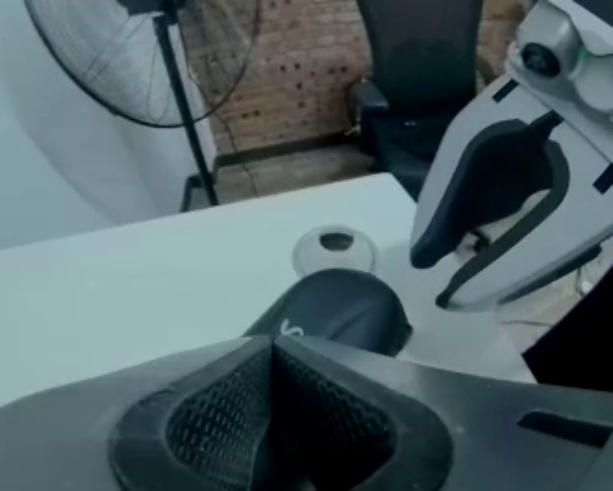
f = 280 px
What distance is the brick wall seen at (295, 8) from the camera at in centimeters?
The brick wall seen at (295, 8) sits about 119.5 cm away.
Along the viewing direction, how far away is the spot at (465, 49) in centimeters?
87.2 cm, roughly.
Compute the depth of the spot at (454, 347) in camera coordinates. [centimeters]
It's 16.9 cm away.
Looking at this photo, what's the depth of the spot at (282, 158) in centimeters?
Approximately 177.6 cm.
